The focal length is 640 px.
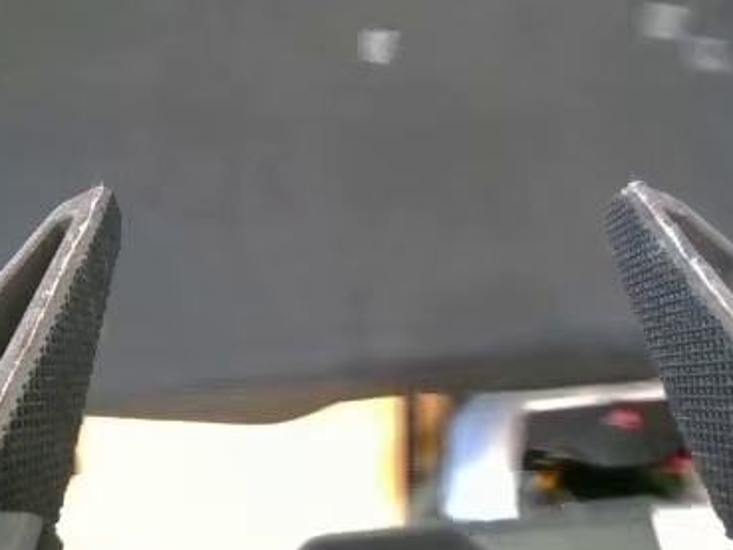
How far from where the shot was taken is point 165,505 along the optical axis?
41.2cm

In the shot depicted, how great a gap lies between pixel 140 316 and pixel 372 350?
0.158 meters

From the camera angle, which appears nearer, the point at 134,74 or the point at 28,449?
the point at 28,449

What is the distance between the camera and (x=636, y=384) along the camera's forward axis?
429mm

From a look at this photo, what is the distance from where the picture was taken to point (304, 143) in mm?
462

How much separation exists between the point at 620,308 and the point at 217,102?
315mm

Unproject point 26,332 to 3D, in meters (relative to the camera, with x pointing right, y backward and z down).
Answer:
(-0.048, -0.086, 0.008)

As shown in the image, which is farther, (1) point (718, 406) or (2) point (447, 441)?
(2) point (447, 441)

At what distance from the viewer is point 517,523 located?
38.5 centimetres

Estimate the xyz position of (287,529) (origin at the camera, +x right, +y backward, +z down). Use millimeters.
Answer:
(-52, -412, 166)

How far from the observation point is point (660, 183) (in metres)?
0.458

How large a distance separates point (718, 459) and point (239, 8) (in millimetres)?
486

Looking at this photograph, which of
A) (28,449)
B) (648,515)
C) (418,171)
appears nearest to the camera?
(28,449)

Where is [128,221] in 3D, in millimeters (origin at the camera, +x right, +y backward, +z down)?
(-170, -442, -38)

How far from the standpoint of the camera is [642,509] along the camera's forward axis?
388 mm

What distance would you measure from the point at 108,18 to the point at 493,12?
29.9 cm

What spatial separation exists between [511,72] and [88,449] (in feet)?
1.319

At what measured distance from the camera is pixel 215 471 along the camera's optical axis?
420 mm

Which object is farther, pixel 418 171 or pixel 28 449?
pixel 418 171

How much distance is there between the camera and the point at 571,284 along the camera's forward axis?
0.435 meters

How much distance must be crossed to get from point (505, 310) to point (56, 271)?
0.361 m

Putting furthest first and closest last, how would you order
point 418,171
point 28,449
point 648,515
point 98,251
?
point 418,171, point 648,515, point 98,251, point 28,449

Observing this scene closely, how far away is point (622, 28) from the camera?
0.490 meters
